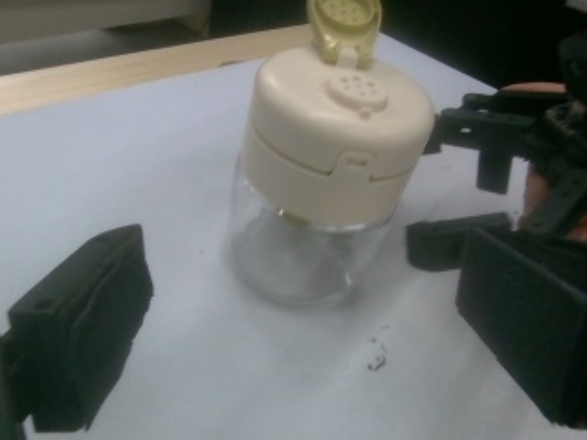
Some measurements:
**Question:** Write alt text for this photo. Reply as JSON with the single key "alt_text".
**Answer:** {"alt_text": "A clear container with a cream lid and a raised yellow-green flap stands on a pale surface, with dark gripper parts around it."}

**Question:** how far is the jar seen at (320, 193) from the surface at (129, 162) in real life
[millimetres] Roughly is fine. Say it as you would aloud.
**Answer:** One hundred seventy-five millimetres.

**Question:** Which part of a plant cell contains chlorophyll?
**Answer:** The chloroplasts

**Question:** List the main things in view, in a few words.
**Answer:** Lidded clear container, dark gripper parts, pale tabletop

**Question:** The jar seen at (320, 193) — depth in millimetres? Roughly is fine. Say it as you would aloud.
**Answer:** One hundred sixty-two millimetres.

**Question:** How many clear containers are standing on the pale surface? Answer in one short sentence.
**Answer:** There is one clear container.

